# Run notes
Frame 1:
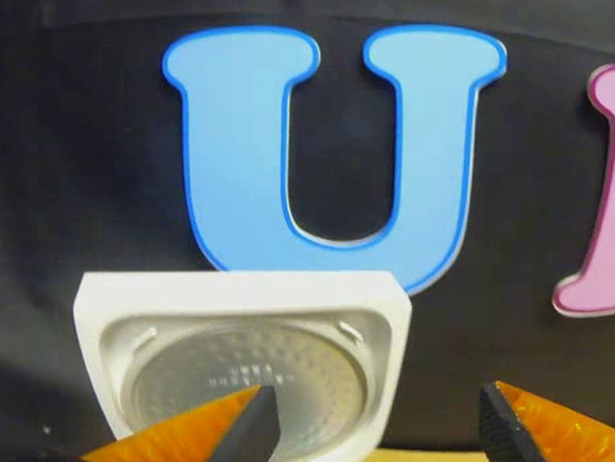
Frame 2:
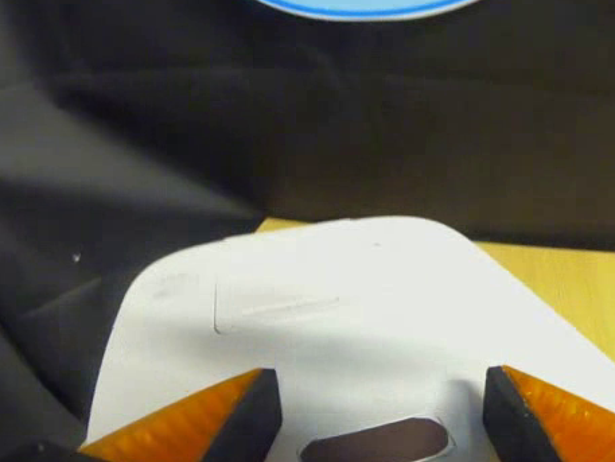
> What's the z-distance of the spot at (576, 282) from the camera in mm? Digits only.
489
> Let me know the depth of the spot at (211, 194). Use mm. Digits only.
618
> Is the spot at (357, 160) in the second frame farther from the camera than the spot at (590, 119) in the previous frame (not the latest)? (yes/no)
yes
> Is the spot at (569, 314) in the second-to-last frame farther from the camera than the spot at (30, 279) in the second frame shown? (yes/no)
no
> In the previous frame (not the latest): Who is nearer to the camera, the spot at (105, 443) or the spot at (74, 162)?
spot at (74, 162)
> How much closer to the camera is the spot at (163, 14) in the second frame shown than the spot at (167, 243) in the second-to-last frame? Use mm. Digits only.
77
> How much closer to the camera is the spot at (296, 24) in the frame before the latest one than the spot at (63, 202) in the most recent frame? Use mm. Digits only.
215
